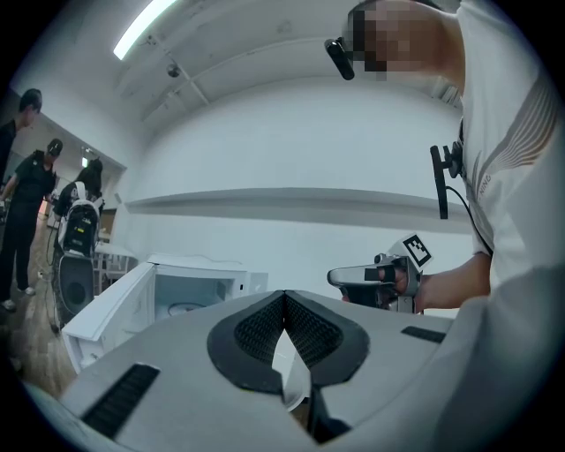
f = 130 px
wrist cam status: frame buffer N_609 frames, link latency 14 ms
Which would the camera see as farther away: the microwave seen at (191, 291) or the spot at pixel (379, 281)? Reply in plain English.
The farther one is the microwave seen at (191, 291).
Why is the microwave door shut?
It isn't shut, the door is hanging open.
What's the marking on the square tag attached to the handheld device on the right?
It's a black-and-white square fiducial-style marker.
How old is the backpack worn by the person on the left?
Can't tell its age from a photo.
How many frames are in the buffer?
N_609 frames
Is the spot at pixel (218, 118) at a shallower depth than the spot at pixel (284, 149)? Answer yes or no.
no
Can you tell how much farther the camera is from the spot at pixel (212, 235) than from the spot at pixel (325, 224)? Reply in plain English.
Estimated 19.1 centimeters.
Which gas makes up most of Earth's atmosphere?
Nitrogen
